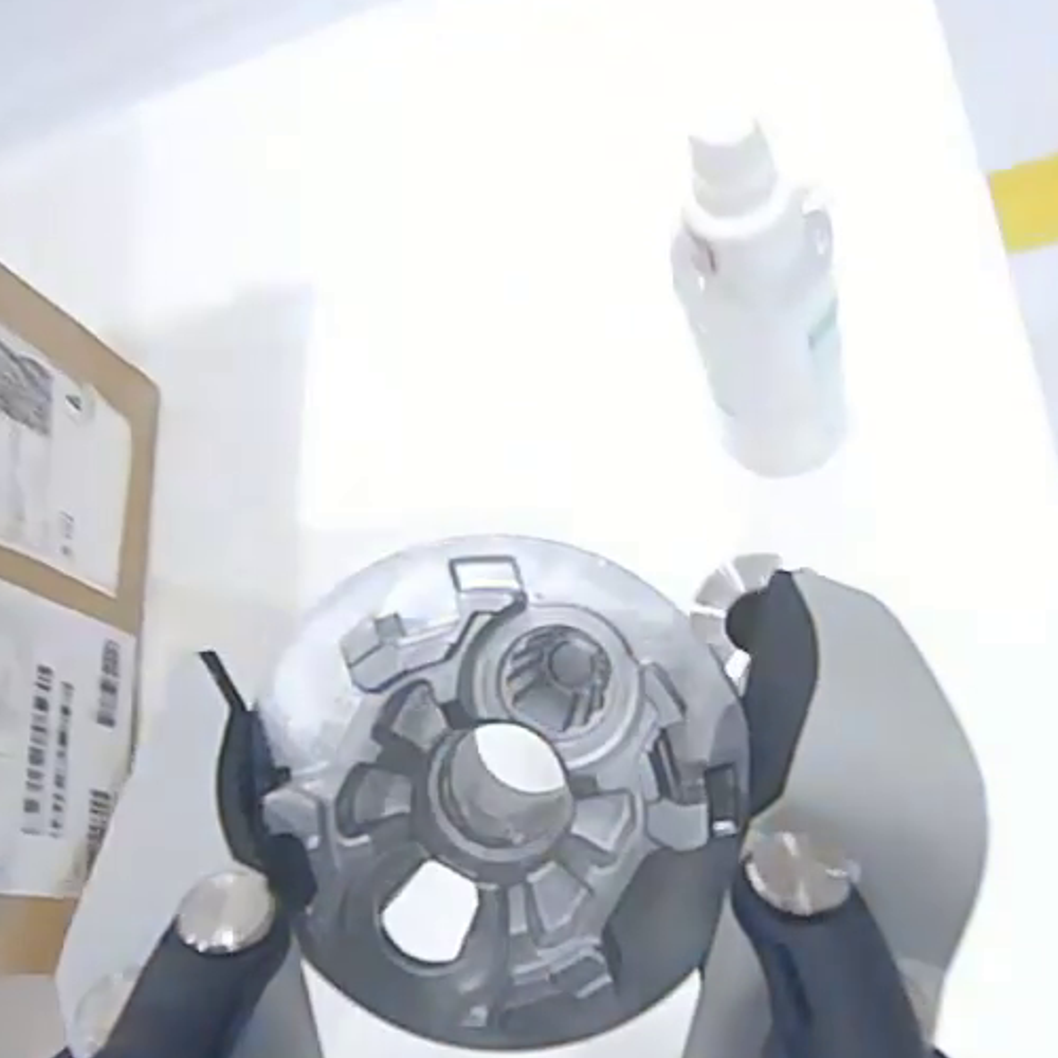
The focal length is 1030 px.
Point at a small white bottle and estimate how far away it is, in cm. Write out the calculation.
Pixel: (769, 314)
Edges: (676, 297), (836, 286)
Size in pixels = sqrt((836 - 676)**2 + (297 - 286)**2) = 160 px
Real size ~ 3.9 cm
Depth = focal length * real size / size in pixels = 1030 * 3.9 / 160 = 25.1 cm
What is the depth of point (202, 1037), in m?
0.08
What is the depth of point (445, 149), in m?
0.40
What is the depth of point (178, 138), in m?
0.46
